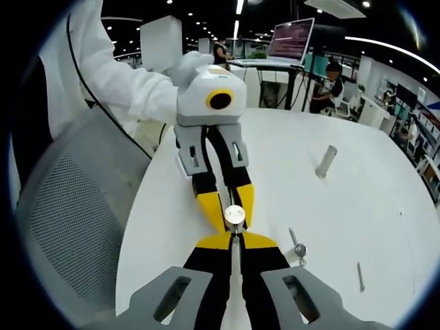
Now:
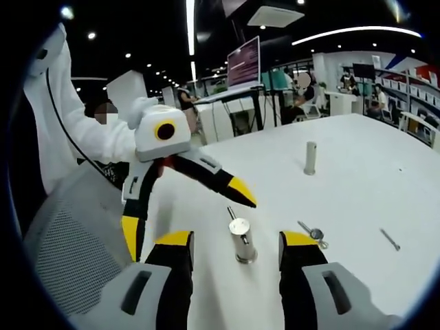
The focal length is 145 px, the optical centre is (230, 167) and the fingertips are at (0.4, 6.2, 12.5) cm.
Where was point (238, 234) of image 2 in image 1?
[231, 222]
